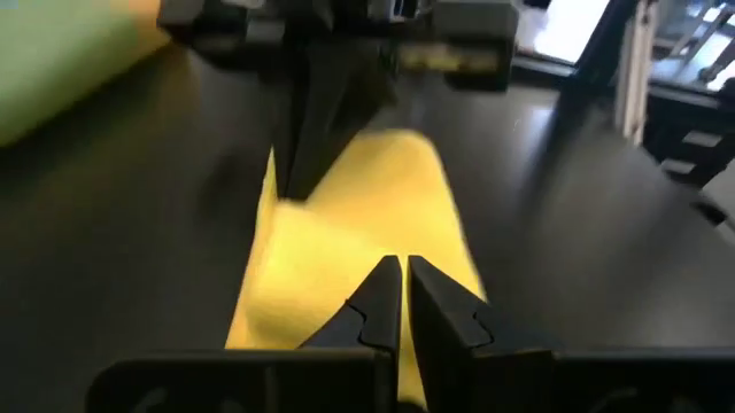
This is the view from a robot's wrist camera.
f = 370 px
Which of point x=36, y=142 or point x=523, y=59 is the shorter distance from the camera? point x=36, y=142
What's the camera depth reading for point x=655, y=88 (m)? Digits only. 0.432
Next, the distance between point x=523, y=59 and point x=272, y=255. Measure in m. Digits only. 0.425
